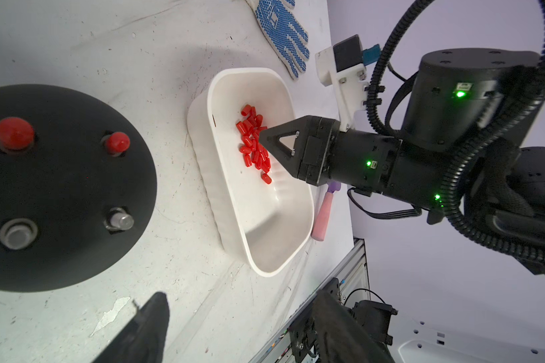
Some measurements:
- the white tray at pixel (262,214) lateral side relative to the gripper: Right
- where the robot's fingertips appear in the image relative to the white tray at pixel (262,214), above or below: Below
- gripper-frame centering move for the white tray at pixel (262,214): 3 centimetres to the right, 13 centimetres down
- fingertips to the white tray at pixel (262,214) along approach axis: 25 centimetres
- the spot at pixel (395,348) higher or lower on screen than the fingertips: Lower
